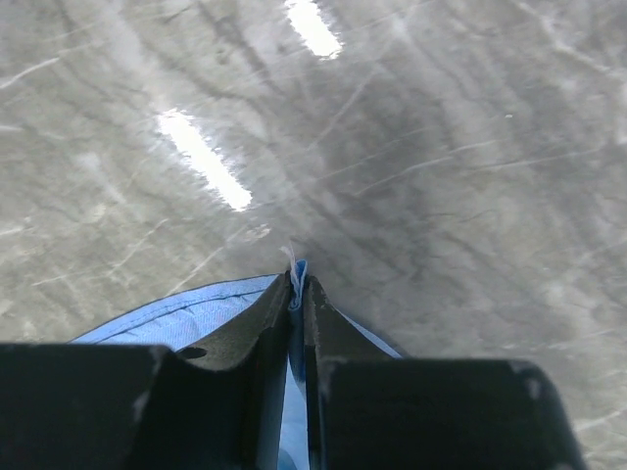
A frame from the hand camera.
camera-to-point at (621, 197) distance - 13 cm
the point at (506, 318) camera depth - 15 cm
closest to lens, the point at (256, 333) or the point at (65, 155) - the point at (256, 333)
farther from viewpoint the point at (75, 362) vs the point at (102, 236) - the point at (102, 236)
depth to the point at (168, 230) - 15 cm
